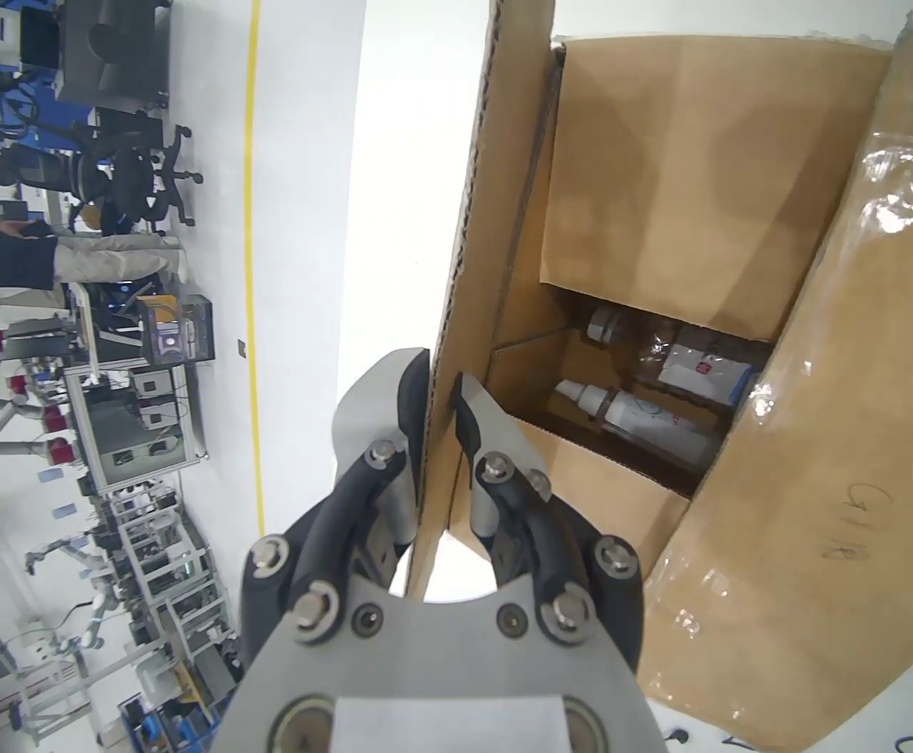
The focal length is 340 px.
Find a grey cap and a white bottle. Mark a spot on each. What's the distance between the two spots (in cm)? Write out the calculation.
Grey cap: at (607, 326), depth ~ 28.6 cm
White bottle: at (642, 423), depth ~ 27.7 cm
Gap in the image plane ~ 8.5 cm
Depth gap = 28.6 - 27.7 = 0.9 cm
Distance = sqrt(gap in the image plane**2 + depth gap**2) = sqrt(8.5**2 + 0.9**2) = 8.5 cm
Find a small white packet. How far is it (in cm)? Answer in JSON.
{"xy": [701, 371], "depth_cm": 22.9}
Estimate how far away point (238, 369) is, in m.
2.328
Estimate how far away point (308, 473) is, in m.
2.032
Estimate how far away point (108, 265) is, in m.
2.195
